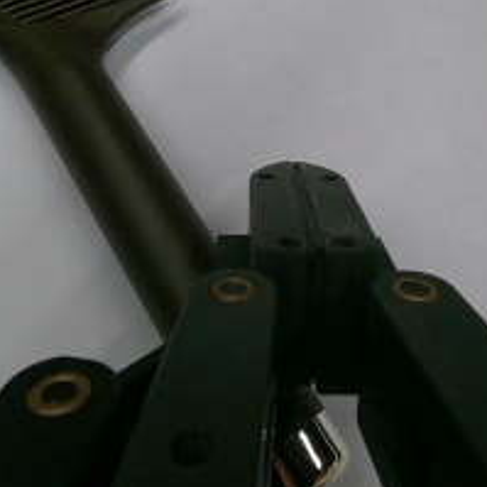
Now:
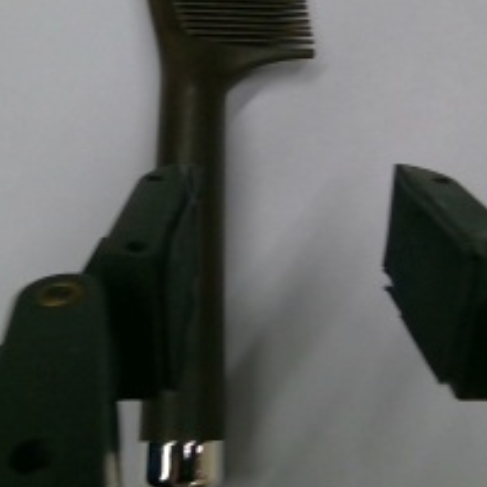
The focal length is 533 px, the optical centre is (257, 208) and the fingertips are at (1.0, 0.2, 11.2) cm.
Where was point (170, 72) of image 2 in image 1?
[25, 66]
